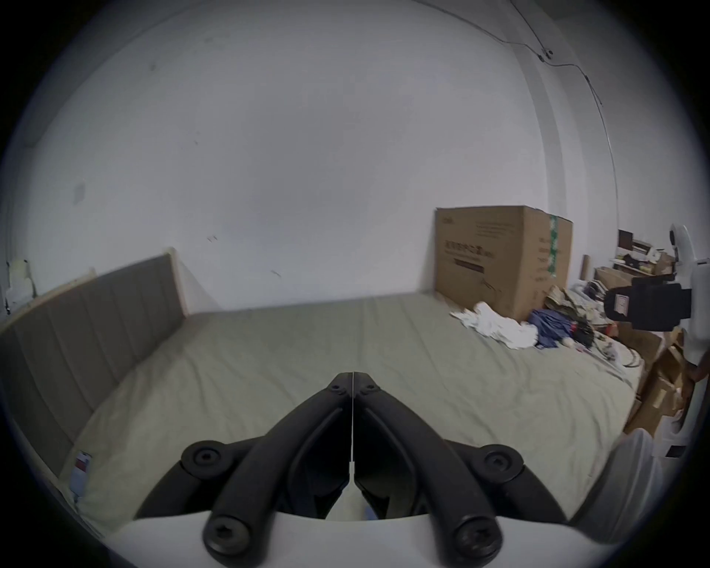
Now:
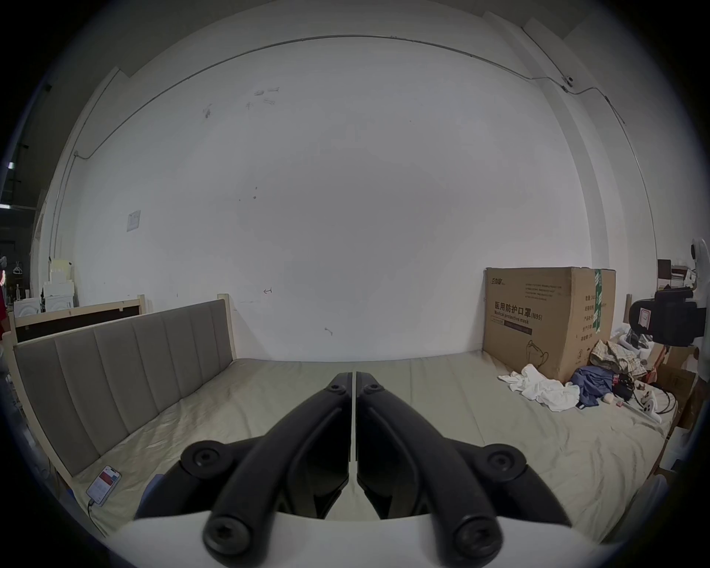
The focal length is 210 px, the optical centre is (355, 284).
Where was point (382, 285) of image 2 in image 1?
[328, 223]
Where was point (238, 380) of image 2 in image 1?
[189, 335]
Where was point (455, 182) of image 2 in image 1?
[407, 122]
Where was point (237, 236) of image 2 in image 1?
[180, 186]
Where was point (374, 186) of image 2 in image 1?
[321, 125]
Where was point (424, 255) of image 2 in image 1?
[372, 192]
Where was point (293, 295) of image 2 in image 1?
[238, 239]
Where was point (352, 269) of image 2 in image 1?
[297, 208]
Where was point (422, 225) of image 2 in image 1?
[371, 163]
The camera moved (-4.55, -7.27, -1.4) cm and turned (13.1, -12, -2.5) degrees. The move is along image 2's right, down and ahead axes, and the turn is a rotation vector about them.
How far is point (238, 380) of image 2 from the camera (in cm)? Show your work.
Match in image 1: (189, 335)
Lens distortion: too large to triangulate
Depth by eye ≈ 82.3 cm
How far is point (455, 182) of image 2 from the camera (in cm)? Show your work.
Match in image 1: (407, 122)
Lens distortion: too large to triangulate
Depth by eye ≈ 106.5 cm
